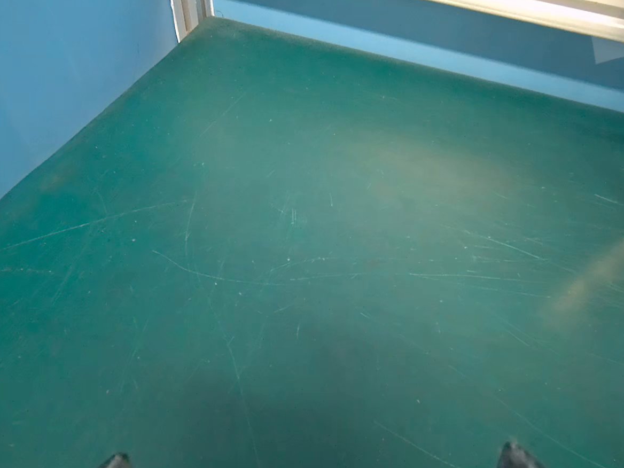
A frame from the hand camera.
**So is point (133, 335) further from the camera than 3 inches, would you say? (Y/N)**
Y

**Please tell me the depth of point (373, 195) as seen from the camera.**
approx. 9.6 inches

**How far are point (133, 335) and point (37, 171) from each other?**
approx. 5.5 inches

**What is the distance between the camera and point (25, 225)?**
approx. 8.2 inches

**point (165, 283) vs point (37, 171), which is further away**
point (37, 171)

